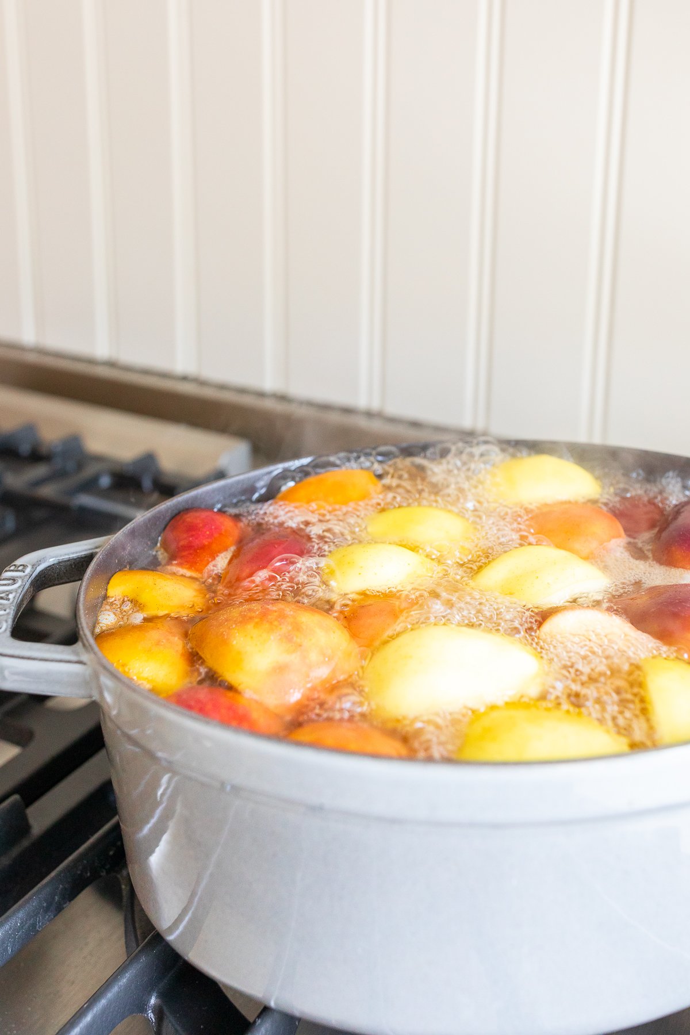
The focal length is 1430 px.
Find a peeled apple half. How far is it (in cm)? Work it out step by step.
Location: (448, 671)
Opposite edges: (363, 679), (541, 662)
Apparent size = √((541 - 363)² + (679 - 662)²) = 179 px
Real size ≈ 6.8 cm
Distance = focal length × real size / apparent size = 1430 × 6.8 / 179 = 54.3 cm
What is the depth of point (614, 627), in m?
0.579
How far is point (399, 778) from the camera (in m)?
0.459
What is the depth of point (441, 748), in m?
0.517
